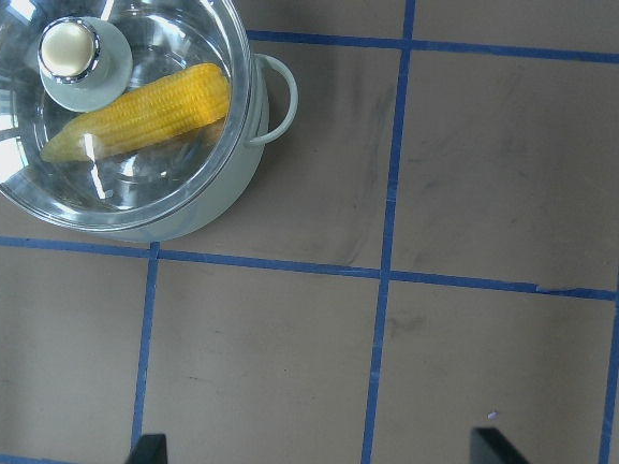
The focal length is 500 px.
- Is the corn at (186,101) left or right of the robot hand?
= left
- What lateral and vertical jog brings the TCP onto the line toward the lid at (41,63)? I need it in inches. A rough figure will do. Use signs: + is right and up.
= [-7, +7]
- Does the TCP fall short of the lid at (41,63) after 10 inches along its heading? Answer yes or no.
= no
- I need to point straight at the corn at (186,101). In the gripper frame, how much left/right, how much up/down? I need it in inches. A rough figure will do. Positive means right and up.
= [-4, +7]
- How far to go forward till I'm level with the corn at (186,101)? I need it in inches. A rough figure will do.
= 11
